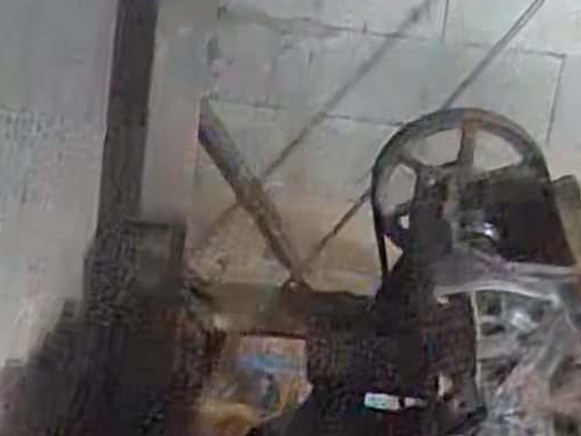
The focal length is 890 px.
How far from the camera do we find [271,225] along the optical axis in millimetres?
1981

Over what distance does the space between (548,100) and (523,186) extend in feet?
2.483

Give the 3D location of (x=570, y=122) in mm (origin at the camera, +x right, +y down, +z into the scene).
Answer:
(568, -193, 1787)

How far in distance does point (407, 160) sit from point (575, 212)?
0.802 ft

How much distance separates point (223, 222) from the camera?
6.730 feet

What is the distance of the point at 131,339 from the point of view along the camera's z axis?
167.6 cm

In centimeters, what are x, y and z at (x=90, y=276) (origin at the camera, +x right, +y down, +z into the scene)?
(-39.0, 11.3, 175.7)

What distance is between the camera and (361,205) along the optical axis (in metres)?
1.575

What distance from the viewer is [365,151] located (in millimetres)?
1881

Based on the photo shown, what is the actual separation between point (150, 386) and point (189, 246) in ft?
1.520

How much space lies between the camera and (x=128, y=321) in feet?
5.521

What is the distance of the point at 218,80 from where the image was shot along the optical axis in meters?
1.955

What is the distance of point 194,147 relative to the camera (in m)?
2.064

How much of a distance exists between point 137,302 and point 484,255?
34.56 inches

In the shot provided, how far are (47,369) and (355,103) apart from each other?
2.676 ft

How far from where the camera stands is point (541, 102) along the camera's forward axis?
176.3 cm

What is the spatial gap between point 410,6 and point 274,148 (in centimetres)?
44.5

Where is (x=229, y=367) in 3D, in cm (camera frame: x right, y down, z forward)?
(-12.1, 29.6, 180.6)
